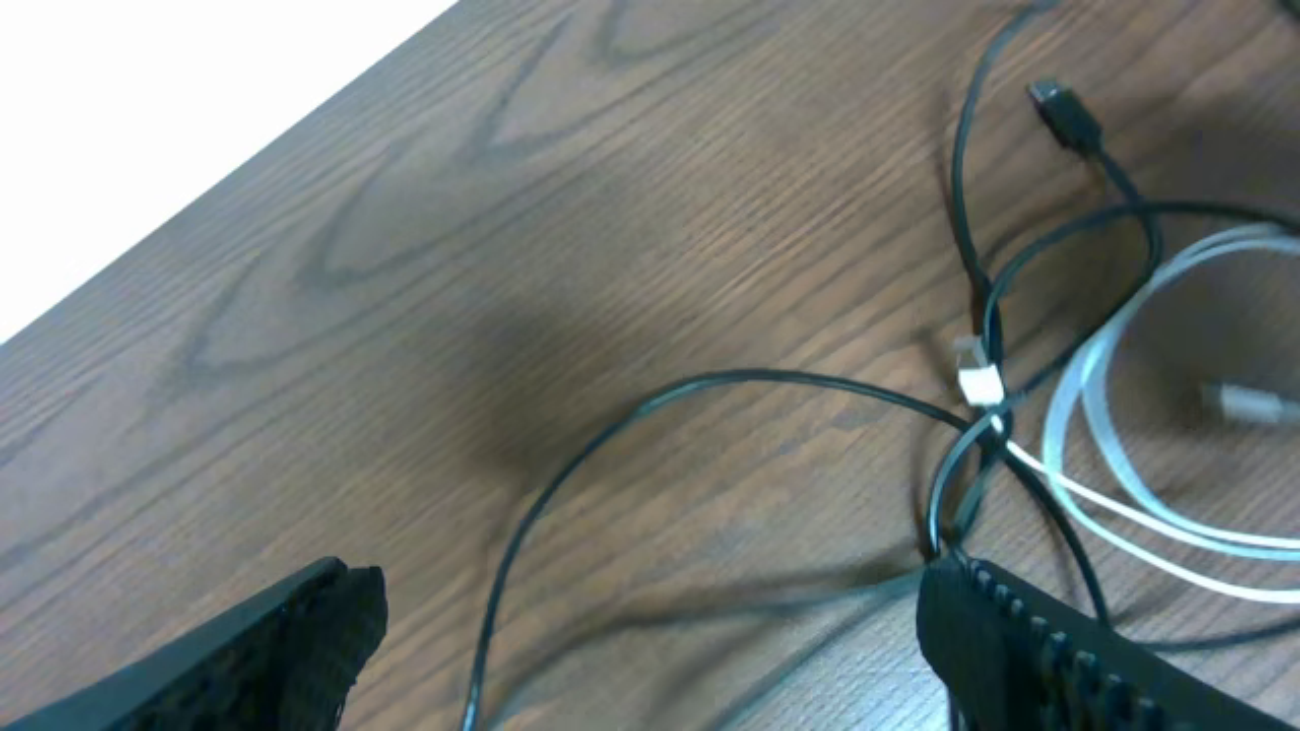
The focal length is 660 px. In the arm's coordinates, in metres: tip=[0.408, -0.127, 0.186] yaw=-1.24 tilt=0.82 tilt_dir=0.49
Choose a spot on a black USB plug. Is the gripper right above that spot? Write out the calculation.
Black USB plug: pixel (1071, 122)
Spot straight below the gripper: (723, 605)
Offset right in the image ≈ 0.172 m
Offset up in the image ≈ 0.219 m
Image right, in the arm's axes = (cos(yaw), sin(yaw)) = (cos(-1.24), sin(-1.24)) = (0.325, -0.946)
Image up, in the arm's axes = (-sin(yaw), cos(yaw)) = (0.946, 0.325)
Move = offset right × image right + offset up × image up = 0.172 × (0.325, -0.946) + 0.219 × (0.946, 0.325) = (0.263, -0.092) m
New position = tip + move = (0.408, -0.127) + (0.263, -0.092) = (0.671, -0.219) m
Length of the move = √(0.263² + (-0.092)²) = 0.279 m
Lined up (within 0.02 m)? 0.279 ≥ 0.02, so no
